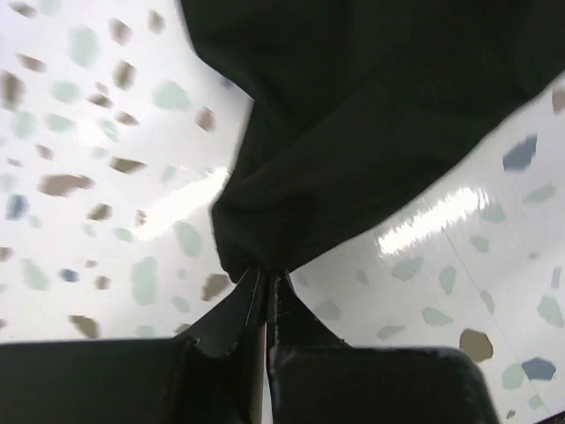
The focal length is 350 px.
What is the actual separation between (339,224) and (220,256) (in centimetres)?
6.5

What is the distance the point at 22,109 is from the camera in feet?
0.624

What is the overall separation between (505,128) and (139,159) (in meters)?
0.185

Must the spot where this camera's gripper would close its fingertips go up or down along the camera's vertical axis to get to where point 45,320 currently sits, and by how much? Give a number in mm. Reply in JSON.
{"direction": "down", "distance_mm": 37}

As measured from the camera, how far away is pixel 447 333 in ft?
0.571

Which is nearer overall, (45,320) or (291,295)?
(291,295)

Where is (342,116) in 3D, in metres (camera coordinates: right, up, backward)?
(0.027, 0.049, -0.172)

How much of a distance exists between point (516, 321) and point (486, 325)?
1.4 cm

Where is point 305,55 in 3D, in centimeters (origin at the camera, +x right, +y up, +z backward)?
(0.9, 7.9, -17.0)

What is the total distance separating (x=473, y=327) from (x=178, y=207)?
16.5 cm

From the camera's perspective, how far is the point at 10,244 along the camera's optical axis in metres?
0.198

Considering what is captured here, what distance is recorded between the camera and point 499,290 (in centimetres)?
16.9

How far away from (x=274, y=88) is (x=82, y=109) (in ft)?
0.349

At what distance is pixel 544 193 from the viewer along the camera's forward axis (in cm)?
16.3

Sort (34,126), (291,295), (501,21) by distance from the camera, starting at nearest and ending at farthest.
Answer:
1. (291,295)
2. (501,21)
3. (34,126)

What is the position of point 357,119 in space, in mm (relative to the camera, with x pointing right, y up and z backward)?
(35, 47, -170)

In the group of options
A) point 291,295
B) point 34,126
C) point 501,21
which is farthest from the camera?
point 34,126

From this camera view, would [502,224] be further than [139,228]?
No

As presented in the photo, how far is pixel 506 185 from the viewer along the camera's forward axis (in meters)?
0.165

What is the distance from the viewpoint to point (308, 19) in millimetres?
167

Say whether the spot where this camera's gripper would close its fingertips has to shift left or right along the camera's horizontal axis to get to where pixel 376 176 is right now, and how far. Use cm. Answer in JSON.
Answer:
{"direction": "right", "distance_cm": 5.2}

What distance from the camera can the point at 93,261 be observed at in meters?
0.193

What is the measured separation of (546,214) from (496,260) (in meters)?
0.032

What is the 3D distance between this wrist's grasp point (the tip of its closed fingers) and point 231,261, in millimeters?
39

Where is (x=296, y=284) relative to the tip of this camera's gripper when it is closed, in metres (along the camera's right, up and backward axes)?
(0.012, -0.012, -0.033)

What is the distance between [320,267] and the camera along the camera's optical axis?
17.9 cm
